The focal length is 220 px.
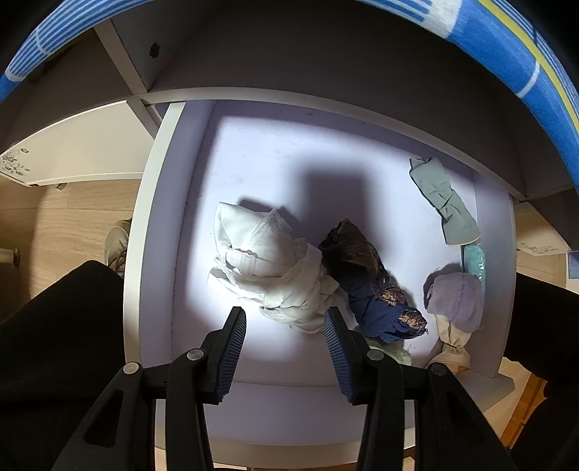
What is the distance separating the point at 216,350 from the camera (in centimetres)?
7.5

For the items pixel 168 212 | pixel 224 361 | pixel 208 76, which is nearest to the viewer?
pixel 224 361

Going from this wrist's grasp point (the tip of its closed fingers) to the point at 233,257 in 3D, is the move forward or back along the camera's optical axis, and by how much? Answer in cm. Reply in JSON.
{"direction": "forward", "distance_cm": 2.6}

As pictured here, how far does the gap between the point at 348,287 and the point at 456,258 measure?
179 millimetres

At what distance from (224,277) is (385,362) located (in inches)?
5.40

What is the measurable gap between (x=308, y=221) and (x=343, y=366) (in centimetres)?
16.0

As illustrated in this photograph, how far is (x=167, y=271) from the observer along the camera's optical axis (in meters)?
0.181

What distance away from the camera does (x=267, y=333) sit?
0.205 m

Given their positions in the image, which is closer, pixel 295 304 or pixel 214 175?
pixel 295 304

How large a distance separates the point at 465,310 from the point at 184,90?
327 mm

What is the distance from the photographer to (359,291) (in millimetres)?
177

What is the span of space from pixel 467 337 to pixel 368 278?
169 millimetres

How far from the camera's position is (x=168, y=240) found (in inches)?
7.05

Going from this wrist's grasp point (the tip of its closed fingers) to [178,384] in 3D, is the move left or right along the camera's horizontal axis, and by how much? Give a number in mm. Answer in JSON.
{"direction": "left", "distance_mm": 33}

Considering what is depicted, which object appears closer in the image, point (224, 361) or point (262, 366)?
point (224, 361)

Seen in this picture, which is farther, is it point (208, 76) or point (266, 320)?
point (266, 320)

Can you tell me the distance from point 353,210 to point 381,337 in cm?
12.9

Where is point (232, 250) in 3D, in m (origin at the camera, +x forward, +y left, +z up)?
(0.157, 0.039, 0.001)

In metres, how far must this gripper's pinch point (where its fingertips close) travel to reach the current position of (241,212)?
0.076

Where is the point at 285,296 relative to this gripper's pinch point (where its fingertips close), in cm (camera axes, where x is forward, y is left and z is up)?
(2.4, 0.0, 0.3)

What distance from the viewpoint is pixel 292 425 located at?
0.143 m

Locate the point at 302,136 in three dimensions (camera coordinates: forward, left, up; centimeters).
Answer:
(22.2, -1.8, 12.6)

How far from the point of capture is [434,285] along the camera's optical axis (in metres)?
0.201

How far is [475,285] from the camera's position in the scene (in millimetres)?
174

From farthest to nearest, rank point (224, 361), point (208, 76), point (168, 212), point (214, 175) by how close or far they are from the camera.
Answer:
point (214, 175), point (168, 212), point (208, 76), point (224, 361)

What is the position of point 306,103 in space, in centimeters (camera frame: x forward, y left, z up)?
(14.0, -1.5, 11.0)

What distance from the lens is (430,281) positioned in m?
0.224
